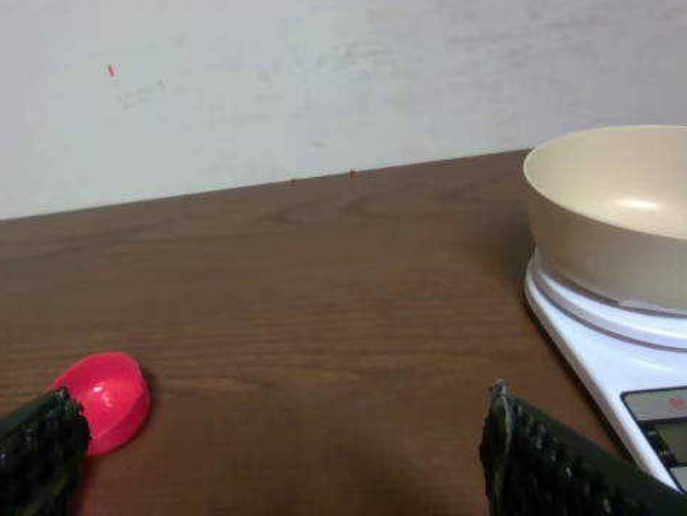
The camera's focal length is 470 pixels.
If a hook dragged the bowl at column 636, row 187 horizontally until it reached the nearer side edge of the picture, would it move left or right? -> right
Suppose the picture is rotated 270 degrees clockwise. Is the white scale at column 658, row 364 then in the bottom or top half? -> top
